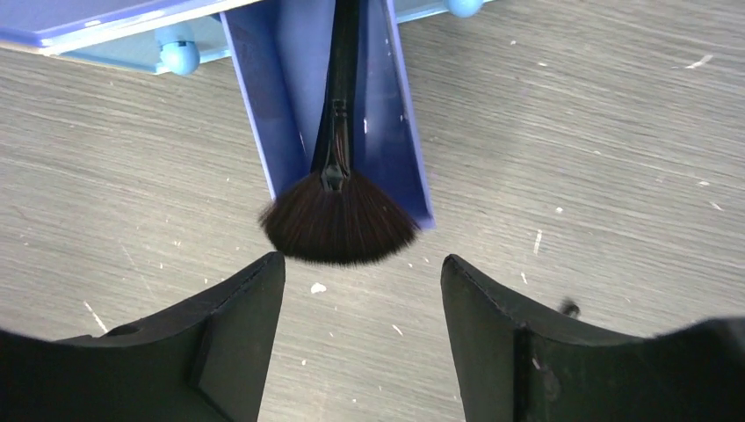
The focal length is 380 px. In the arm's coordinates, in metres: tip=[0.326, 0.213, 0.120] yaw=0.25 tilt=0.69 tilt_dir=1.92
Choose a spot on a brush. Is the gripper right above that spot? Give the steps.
Brush: at (335, 223)
Spot straight below the gripper: (362, 255)
Offset right in the picture ≈ -0.011 m
Offset up in the picture ≈ 0.012 m
Picture right, in the arm's axes = (cos(yaw), sin(yaw)) = (cos(0.25), sin(0.25)) = (0.969, 0.247)
Picture up, in the arm's axes = (-sin(yaw), cos(yaw)) = (-0.247, 0.969)
Move = offset right · picture right + offset up · picture up = -0.011 · (0.969, 0.247) + 0.012 · (-0.247, 0.969) = (-0.014, 0.009) m
Goal = tip + move = (0.326, 0.213) + (-0.014, 0.009) = (0.312, 0.222) m
Distance to move = √((-0.014)² + 0.009²) = 0.017 m
Lined up (within 0.02 m)? 0.017 < 0.02, so yes
